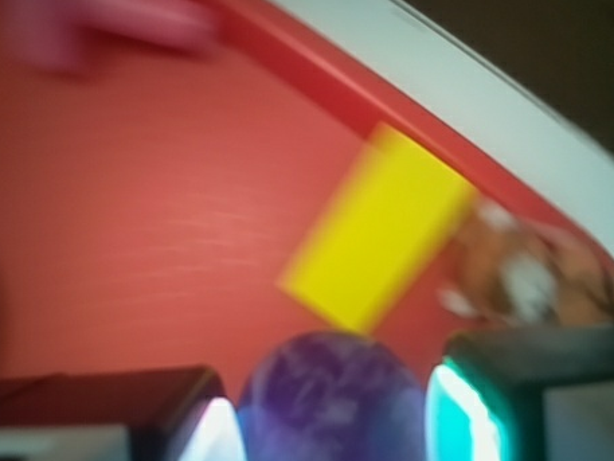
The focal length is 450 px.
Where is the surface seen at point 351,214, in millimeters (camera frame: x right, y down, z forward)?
(15, -5, 149)

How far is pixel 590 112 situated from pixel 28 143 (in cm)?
22.8

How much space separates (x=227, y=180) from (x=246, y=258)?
0.097 feet

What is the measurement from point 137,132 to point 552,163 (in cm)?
15.9

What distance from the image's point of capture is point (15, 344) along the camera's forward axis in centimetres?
15.9

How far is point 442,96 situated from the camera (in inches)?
6.66

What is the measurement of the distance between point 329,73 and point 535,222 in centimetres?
8.6

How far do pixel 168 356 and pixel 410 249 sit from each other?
0.304ft

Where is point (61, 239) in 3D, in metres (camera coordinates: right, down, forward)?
(-0.090, 0.003, 0.164)

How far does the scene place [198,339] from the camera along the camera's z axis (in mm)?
158

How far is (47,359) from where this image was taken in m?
0.158

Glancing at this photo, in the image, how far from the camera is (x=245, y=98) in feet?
0.554

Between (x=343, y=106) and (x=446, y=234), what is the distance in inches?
2.35

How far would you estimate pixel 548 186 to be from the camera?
0.163 m

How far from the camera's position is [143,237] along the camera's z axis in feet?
0.535

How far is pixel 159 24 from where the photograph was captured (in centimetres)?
15.9

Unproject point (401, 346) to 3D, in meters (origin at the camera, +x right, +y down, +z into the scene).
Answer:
(0.033, 0.041, 0.153)

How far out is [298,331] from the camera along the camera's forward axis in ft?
0.515
